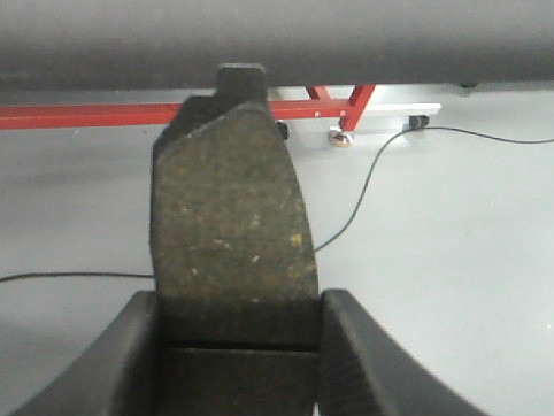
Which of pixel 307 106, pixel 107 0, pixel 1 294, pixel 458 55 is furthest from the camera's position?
pixel 307 106

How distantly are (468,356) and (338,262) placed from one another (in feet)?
1.21

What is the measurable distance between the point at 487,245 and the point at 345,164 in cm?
45.7

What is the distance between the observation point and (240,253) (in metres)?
0.12

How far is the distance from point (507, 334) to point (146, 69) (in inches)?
47.24

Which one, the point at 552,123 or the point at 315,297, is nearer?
the point at 315,297

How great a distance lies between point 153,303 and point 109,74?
0.53m

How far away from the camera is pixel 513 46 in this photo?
77.1cm

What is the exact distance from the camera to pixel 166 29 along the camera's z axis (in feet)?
1.98

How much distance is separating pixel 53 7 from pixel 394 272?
3.723ft

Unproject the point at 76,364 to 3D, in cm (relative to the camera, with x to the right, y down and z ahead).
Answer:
(-3.3, 2.5, 9.1)

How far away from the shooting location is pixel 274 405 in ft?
0.40

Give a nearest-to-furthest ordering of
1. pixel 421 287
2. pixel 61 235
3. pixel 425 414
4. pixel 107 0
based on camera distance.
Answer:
pixel 425 414, pixel 107 0, pixel 61 235, pixel 421 287

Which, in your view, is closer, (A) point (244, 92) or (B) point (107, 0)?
(A) point (244, 92)

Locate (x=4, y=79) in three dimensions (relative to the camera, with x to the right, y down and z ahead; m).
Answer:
(-0.278, -0.131, 0.561)

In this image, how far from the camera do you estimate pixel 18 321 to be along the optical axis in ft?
3.82

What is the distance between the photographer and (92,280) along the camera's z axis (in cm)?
125.8

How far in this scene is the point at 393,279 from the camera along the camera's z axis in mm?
1486

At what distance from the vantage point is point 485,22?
29.99 inches

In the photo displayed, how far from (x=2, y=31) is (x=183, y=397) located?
0.53 meters

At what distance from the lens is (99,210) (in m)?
1.39

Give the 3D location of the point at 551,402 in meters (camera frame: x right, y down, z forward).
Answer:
(0.621, 0.442, 1.359)

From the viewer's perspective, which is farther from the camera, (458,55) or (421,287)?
(421,287)
